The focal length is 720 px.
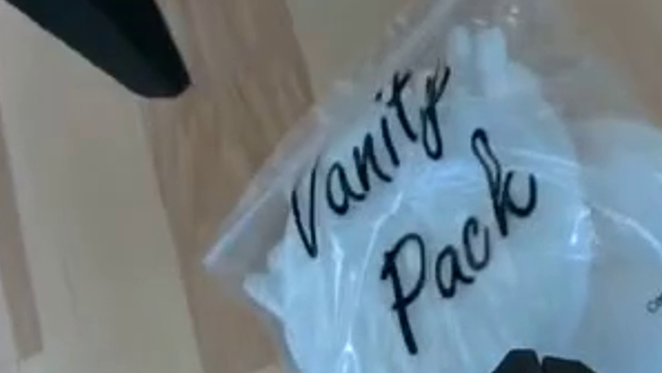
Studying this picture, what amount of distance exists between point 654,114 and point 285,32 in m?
0.09

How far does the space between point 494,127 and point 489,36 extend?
2.5cm

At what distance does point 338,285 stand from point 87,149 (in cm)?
8.9

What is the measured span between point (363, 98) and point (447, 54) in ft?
0.07

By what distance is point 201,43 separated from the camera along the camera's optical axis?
189 mm

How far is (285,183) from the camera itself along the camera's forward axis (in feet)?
0.55

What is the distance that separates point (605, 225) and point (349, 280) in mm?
49

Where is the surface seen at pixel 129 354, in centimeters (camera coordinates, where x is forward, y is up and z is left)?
(17.8, -4.0, 4.6)

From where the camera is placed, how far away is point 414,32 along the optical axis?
0.16 metres

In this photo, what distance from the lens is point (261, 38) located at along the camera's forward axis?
7.09 inches

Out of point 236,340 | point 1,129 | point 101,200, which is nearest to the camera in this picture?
point 236,340

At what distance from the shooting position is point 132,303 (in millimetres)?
181

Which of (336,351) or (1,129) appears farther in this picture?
(1,129)

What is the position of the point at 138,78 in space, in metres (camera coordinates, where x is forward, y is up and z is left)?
(0.114, 0.015, 0.027)

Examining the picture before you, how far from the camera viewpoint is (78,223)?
0.20 meters

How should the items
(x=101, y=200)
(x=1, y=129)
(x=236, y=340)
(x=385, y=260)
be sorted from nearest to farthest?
(x=385, y=260), (x=236, y=340), (x=101, y=200), (x=1, y=129)

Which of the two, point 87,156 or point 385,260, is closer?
point 385,260

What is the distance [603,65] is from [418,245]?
5.1cm

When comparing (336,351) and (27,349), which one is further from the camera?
(27,349)

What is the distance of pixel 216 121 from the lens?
0.18 m

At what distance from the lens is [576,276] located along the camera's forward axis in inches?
4.70

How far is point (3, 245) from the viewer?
206 mm

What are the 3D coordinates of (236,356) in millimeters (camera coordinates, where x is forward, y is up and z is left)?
(164, -38, 20)
